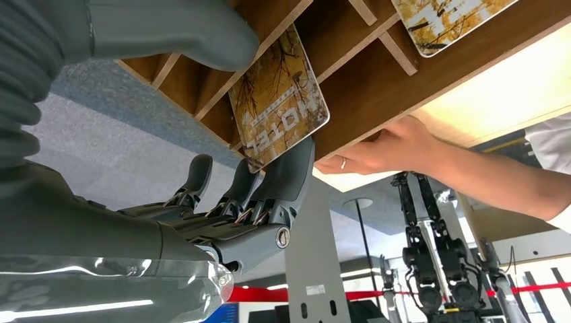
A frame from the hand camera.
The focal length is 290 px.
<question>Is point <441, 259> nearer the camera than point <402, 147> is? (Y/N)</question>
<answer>N</answer>
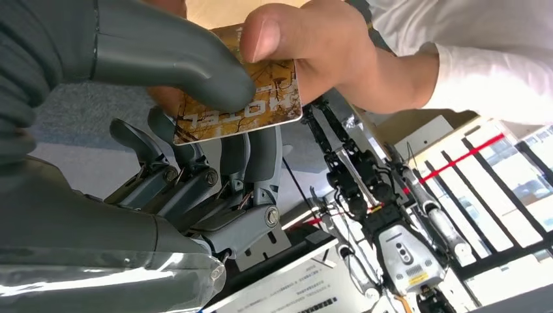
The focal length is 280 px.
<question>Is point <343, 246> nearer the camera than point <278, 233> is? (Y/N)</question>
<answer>N</answer>
